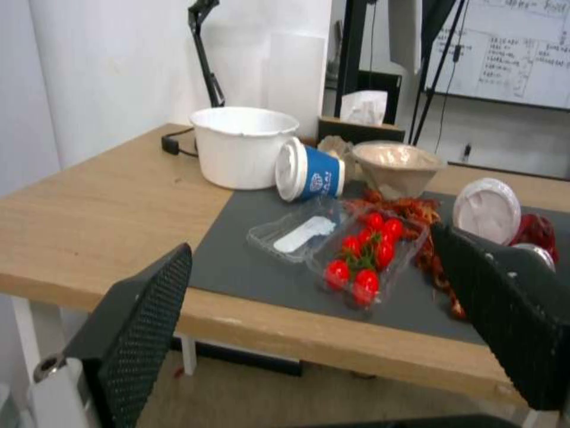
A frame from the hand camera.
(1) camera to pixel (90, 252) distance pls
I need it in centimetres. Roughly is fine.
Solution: Pixel (90, 252) sits about 35 cm away.
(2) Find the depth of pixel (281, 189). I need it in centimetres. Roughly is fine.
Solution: Around 51 cm.
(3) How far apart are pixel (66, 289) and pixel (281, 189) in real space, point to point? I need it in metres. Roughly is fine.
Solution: My estimate is 0.32 m.
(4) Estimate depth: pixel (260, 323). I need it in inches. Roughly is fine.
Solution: Roughly 12 in.
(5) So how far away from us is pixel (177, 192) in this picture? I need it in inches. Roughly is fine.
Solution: I'd estimate 20 in.
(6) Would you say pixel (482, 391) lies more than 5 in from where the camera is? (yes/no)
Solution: Yes
